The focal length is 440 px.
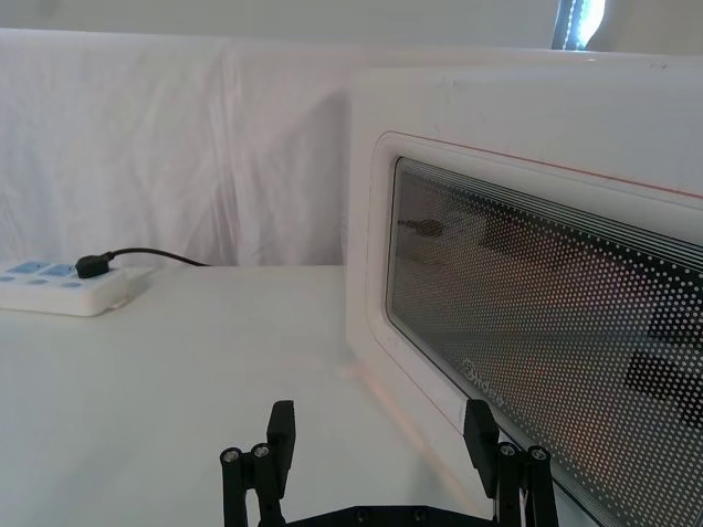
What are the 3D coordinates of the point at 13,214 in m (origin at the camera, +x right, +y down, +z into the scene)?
(-0.496, -0.071, 0.643)

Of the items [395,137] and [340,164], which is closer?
[395,137]

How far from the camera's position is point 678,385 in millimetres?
153

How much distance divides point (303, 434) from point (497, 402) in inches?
6.03

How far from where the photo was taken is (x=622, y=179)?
0.157 meters

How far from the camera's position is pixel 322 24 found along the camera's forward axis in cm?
80.3

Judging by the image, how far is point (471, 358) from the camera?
0.848ft

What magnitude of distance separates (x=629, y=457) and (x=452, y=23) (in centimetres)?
84.7

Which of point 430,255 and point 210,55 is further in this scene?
point 210,55

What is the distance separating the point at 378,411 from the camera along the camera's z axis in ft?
1.151

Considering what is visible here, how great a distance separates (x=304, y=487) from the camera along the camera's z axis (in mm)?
281

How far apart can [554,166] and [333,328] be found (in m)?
0.329

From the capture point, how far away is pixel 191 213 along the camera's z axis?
660 mm

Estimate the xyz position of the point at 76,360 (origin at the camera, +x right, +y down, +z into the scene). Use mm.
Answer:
(-253, 90, 402)

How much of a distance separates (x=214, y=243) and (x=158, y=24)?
407mm

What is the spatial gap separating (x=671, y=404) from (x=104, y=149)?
690mm

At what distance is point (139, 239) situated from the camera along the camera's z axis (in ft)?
2.188

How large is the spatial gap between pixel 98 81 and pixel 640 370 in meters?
0.682

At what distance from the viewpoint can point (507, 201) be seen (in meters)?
0.215

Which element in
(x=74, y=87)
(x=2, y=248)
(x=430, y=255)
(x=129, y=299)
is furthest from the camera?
(x=2, y=248)

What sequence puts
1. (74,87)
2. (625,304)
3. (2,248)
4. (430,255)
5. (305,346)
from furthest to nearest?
(2,248) → (74,87) → (305,346) → (430,255) → (625,304)

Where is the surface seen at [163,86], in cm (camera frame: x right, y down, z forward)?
(-25.7, -24.1, 59.7)
